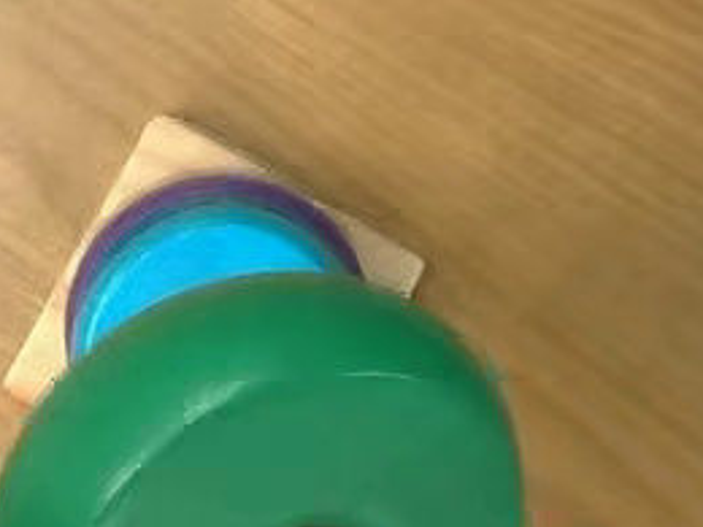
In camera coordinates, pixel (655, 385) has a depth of 12.7 in.
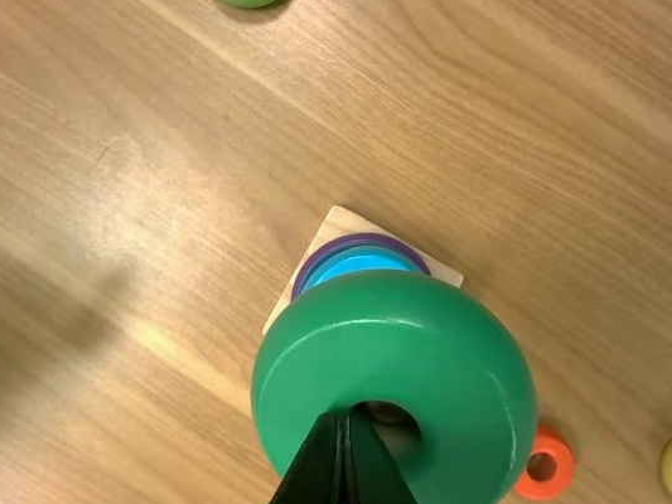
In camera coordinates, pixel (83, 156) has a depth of 11.4 in.
